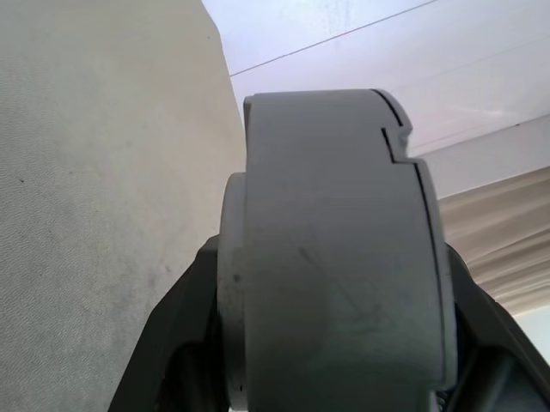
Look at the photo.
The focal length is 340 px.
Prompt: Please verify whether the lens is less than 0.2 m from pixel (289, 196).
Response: Yep

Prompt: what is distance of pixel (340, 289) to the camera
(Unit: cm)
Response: About 5.8 cm

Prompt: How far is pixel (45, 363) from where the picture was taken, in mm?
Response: About 139 mm

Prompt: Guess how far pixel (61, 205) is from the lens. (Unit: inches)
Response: About 7.0 in

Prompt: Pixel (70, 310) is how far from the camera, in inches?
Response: About 6.3 in

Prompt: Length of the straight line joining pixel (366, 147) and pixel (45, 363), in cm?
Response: About 15.5 cm

